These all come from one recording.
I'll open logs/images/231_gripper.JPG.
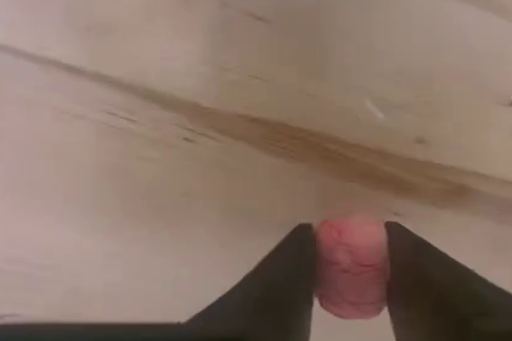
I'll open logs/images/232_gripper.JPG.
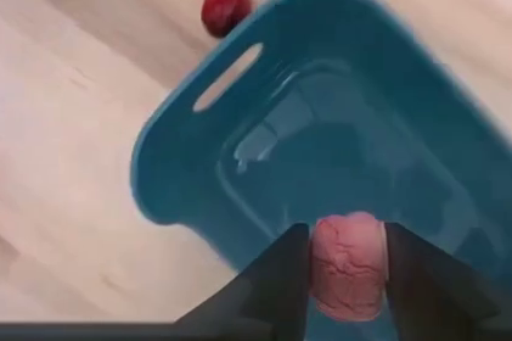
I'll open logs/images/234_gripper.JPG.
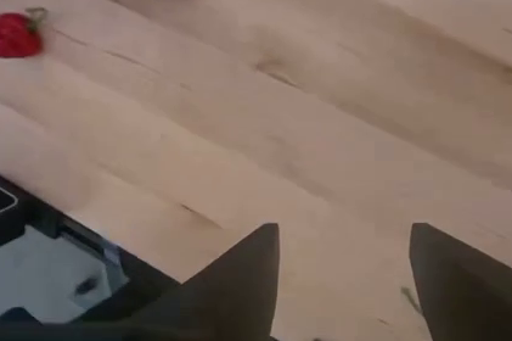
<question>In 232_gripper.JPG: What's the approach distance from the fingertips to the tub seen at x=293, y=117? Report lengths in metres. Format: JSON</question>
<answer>{"value_m": 0.083}</answer>
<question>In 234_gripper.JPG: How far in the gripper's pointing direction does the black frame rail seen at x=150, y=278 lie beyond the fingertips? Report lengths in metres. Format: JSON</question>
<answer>{"value_m": 0.124}</answer>
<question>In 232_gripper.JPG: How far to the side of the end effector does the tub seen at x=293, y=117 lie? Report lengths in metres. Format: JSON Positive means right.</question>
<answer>{"right_m": -0.020}</answer>
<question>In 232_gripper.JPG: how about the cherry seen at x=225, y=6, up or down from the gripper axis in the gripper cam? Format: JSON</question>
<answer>{"value": "up"}</answer>
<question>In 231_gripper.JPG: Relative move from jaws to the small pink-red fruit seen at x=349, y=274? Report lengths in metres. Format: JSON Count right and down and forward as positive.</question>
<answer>{"right_m": -0.002, "down_m": 0.001, "forward_m": -0.016}</answer>
